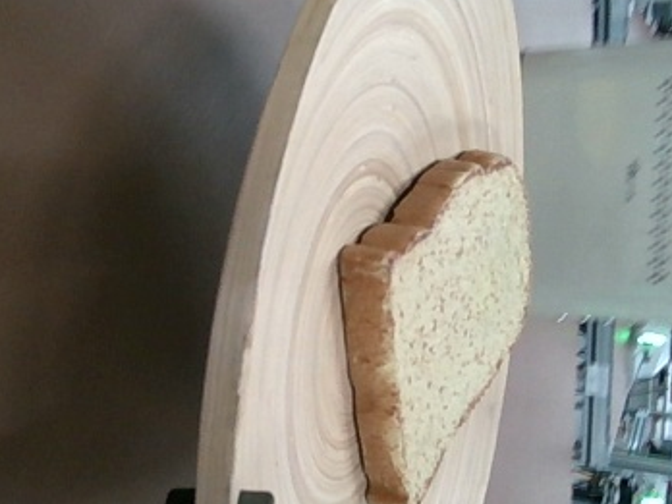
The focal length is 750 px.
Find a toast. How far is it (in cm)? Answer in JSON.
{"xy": [443, 319], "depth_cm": 27.5}
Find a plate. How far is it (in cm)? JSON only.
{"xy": [317, 311], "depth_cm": 22.8}
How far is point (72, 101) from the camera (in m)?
0.23
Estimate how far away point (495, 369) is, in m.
0.33
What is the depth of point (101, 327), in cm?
24.6
